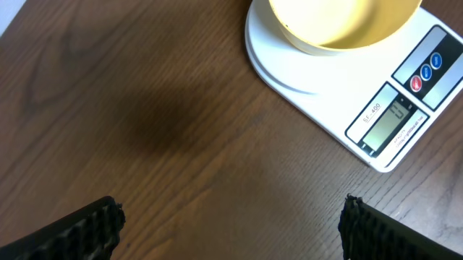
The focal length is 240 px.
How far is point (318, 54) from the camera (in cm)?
21.0
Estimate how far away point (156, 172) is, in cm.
27.8
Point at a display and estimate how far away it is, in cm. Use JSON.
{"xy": [394, 115], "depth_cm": 23.2}
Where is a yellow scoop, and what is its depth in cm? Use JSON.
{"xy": [330, 27], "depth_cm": 21.7}
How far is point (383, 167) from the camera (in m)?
0.232
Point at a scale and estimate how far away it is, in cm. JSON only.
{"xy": [375, 92], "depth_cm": 23.3}
